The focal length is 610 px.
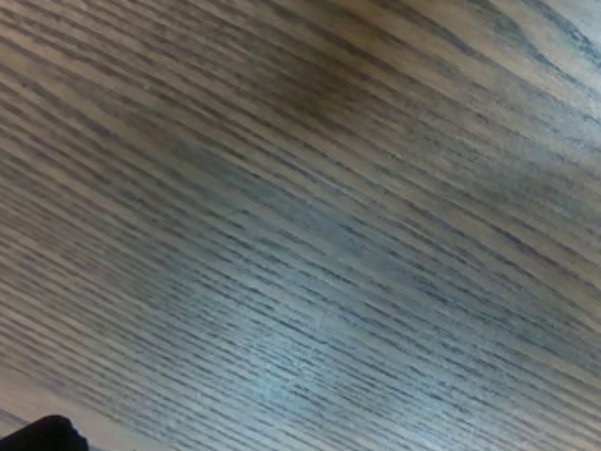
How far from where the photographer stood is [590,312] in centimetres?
14.5

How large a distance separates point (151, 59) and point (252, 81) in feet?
0.082

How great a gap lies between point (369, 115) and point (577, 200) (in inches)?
2.11

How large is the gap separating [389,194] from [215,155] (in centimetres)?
4.4

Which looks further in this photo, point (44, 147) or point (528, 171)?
point (44, 147)

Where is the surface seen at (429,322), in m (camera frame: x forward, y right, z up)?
(0.157, 0.034, -0.025)

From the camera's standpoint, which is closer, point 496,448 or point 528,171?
point 528,171

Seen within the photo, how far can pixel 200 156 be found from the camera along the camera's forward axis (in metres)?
0.158

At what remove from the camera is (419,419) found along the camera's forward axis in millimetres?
167

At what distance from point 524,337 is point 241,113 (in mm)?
91

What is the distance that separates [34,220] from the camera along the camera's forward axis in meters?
0.176

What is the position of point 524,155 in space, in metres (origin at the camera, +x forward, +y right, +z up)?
(0.137, 0.053, 0.017)

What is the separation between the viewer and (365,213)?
0.152 m

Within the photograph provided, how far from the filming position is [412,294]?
0.155 m

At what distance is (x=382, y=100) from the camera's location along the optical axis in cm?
14.2

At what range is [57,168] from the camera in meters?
0.169

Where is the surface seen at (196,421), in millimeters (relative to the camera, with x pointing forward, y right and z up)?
(185, -30, -57)

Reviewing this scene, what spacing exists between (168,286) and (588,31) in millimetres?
123

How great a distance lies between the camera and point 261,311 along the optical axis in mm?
168

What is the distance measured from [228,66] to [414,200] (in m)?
0.054
